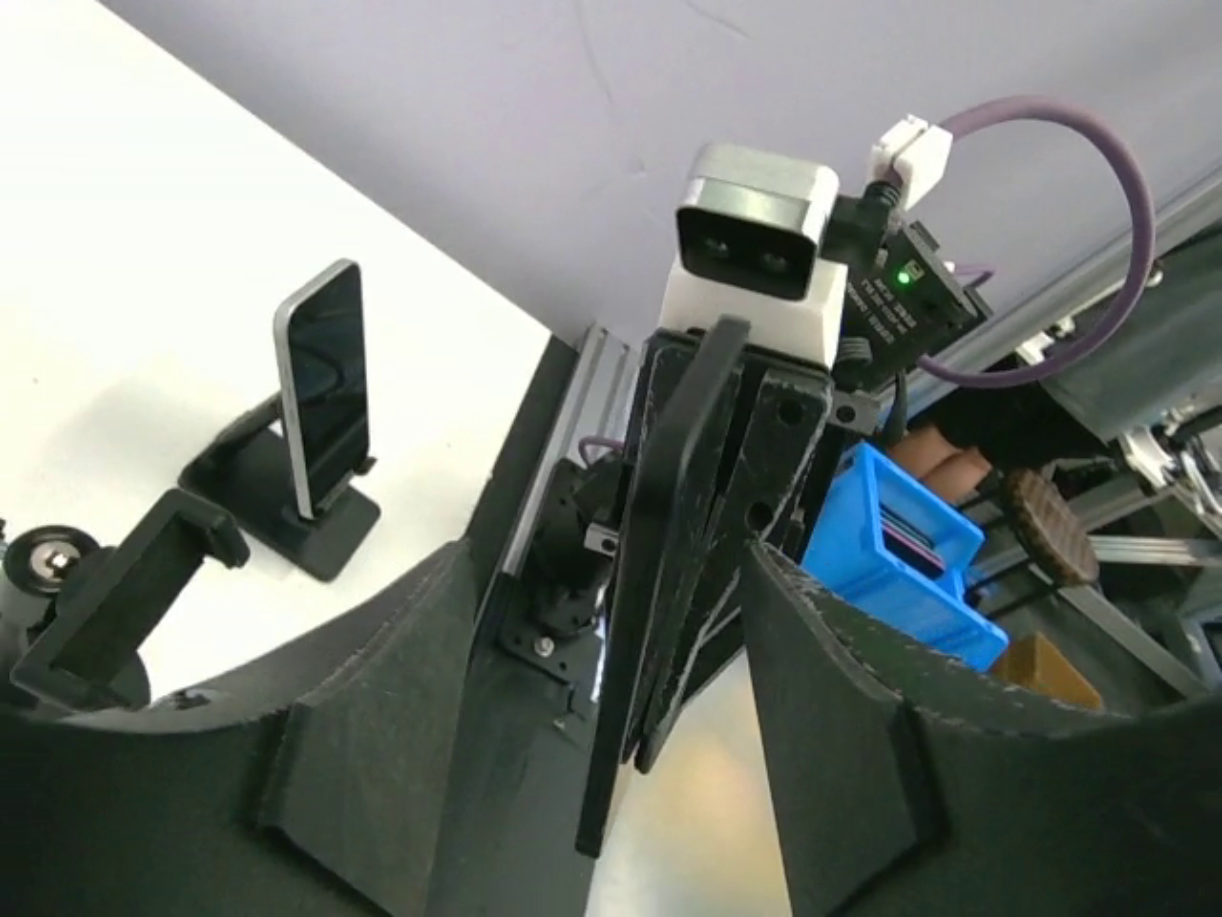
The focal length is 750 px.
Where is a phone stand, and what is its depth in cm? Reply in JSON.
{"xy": [243, 472], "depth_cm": 47.6}
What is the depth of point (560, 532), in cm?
56.9
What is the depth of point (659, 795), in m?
0.556
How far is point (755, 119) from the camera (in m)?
0.645
